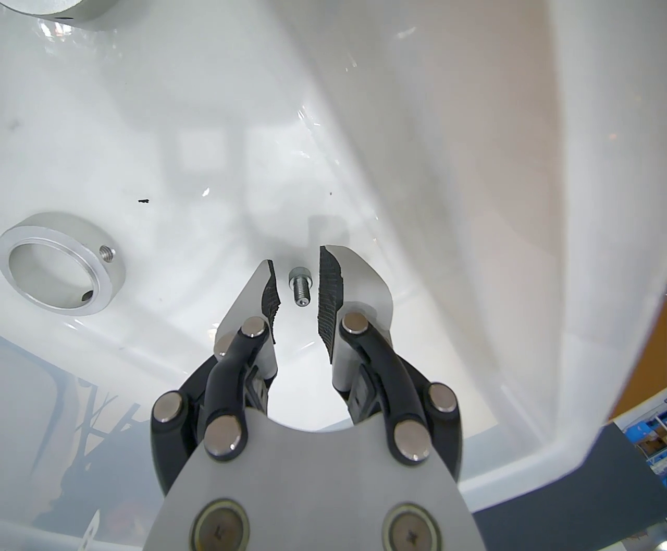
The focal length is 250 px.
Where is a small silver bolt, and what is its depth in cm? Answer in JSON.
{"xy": [300, 286], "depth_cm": 12.9}
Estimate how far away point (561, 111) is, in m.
0.103
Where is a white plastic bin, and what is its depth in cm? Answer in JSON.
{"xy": [469, 156], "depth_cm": 11.2}
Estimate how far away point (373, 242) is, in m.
0.132
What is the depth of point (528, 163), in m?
0.116
